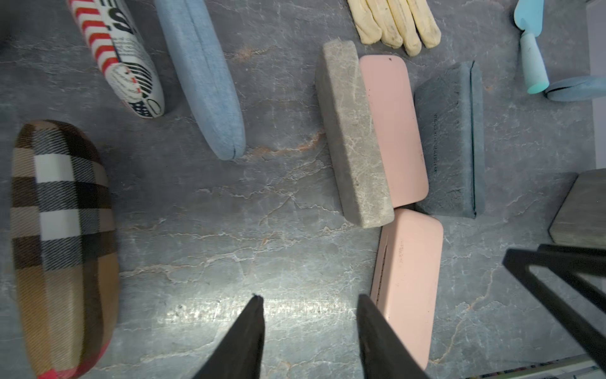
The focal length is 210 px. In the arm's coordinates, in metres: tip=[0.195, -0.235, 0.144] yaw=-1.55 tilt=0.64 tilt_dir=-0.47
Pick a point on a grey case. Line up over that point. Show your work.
Grey case: at (354, 138)
Spot straight below the gripper: (263, 251)
Offset right in the picture ~ 0.068 m
Offset up in the picture ~ 0.098 m
Picture right, in the arm's axes = (cos(yaw), sin(yaw)) = (cos(-1.55), sin(-1.55)) = (0.021, -1.000)
Picture up, in the arm's axes = (-sin(yaw), cos(yaw)) = (1.000, 0.021)
Move = offset right * picture right + offset up * picture up = 0.068 * (0.021, -1.000) + 0.098 * (1.000, 0.021) = (0.099, -0.066) m
New position = tip + move = (0.195, -0.235) + (0.099, -0.066) = (0.294, -0.301) m
Distance to move = sqrt(0.099**2 + (-0.066)**2) = 0.119 m
Lined up before the move (within 0.02 m)? 0.119 >= 0.02, so no
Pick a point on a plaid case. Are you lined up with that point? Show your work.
Plaid case: at (62, 245)
Spot straight below the gripper: (263, 251)
Offset right in the picture ~ -0.128 m
Offset up in the picture ~ 0.022 m
Picture right, in the arm's axes = (cos(yaw), sin(yaw)) = (cos(-1.55), sin(-1.55)) = (0.021, -1.000)
Picture up, in the arm's axes = (-sin(yaw), cos(yaw)) = (1.000, 0.021)
Move = offset right * picture right + offset up * picture up = -0.128 * (0.021, -1.000) + 0.022 * (1.000, 0.021) = (0.019, 0.128) m
New position = tip + move = (0.195, -0.235) + (0.019, 0.128) = (0.214, -0.107) m
Distance to move = sqrt(0.019**2 + 0.128**2) = 0.129 m
Lined up (within 0.02 m)? 0.129 >= 0.02, so no
